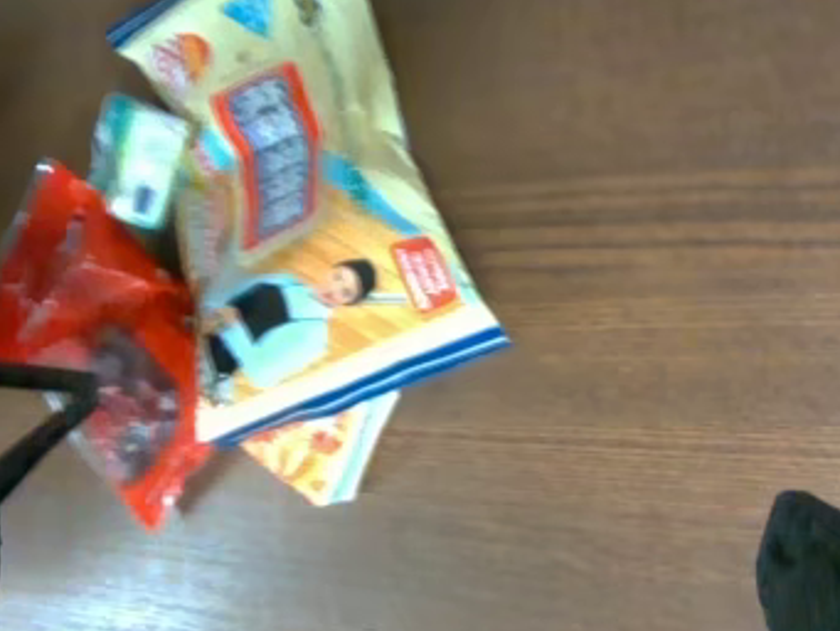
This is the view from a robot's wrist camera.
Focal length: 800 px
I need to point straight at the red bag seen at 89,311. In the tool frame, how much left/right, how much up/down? Left: 138 mm, down: 120 mm.
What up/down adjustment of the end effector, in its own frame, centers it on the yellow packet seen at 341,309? Down: 88 mm.
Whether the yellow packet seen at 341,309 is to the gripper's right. Nope.
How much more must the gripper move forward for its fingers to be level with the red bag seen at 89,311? Around 260 mm.
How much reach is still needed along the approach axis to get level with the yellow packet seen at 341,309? Around 207 mm.
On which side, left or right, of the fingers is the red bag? Left.
